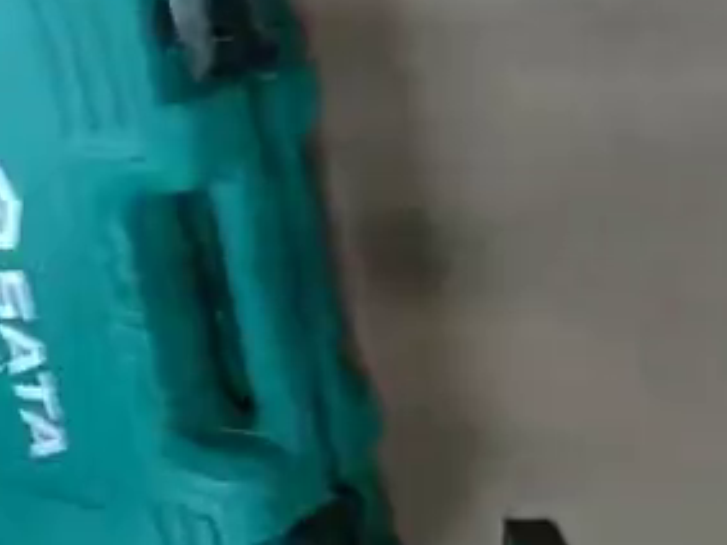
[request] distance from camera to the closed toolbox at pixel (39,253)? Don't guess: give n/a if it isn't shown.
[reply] 41.0 cm.
